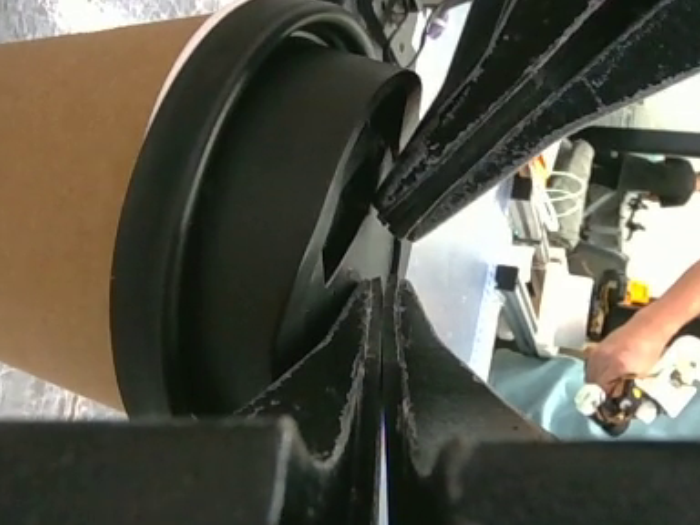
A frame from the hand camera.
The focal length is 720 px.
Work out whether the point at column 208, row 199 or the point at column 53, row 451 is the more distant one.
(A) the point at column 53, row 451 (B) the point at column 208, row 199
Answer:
(B) the point at column 208, row 199
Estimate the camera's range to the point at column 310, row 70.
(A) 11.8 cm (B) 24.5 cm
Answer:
(A) 11.8 cm
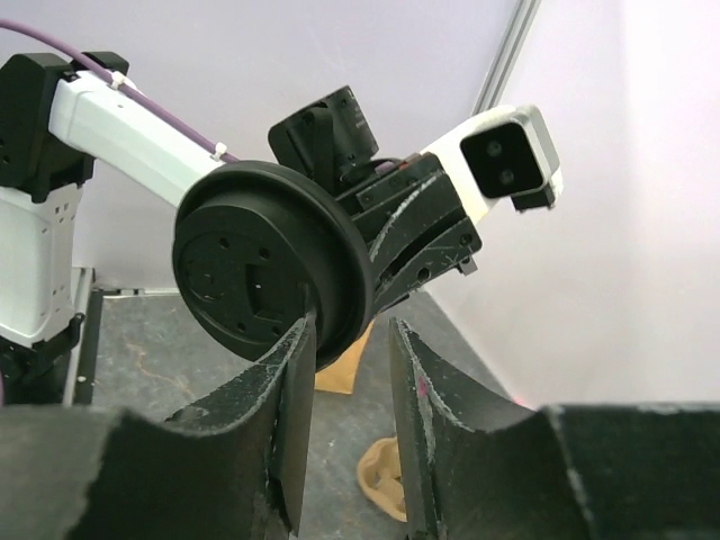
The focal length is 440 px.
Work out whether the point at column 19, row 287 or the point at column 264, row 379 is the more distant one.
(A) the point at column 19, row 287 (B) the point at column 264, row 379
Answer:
(A) the point at column 19, row 287
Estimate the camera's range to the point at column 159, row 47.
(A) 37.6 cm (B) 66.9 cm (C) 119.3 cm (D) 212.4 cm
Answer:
(B) 66.9 cm
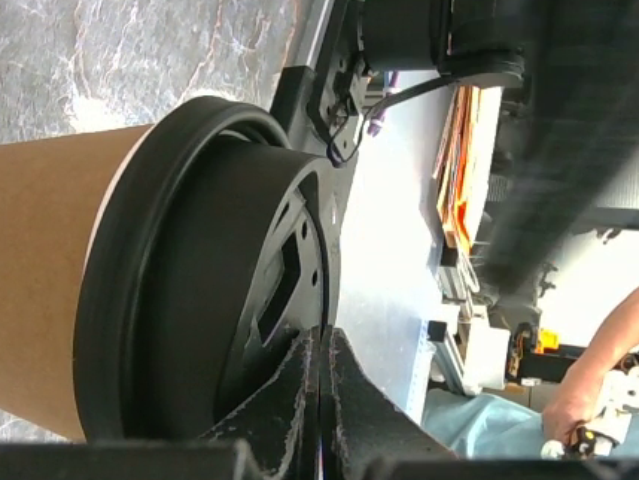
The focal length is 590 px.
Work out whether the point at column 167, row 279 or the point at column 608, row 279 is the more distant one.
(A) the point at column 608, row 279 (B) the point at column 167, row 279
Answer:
(A) the point at column 608, row 279
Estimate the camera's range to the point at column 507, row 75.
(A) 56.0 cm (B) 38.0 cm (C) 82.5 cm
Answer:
(B) 38.0 cm
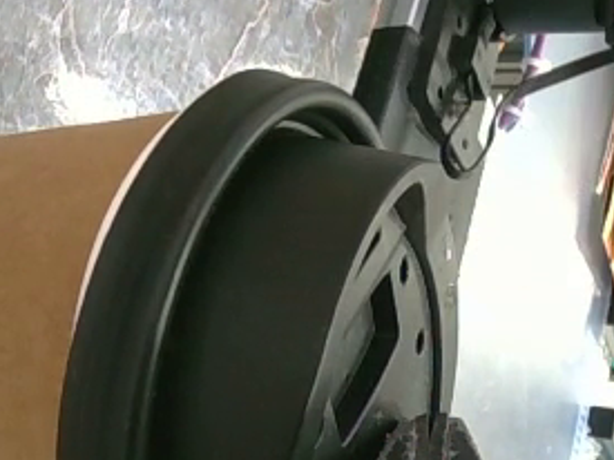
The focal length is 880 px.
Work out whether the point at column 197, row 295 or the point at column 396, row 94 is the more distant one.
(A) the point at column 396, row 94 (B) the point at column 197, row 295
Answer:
(A) the point at column 396, row 94
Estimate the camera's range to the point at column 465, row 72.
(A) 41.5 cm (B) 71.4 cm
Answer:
(A) 41.5 cm
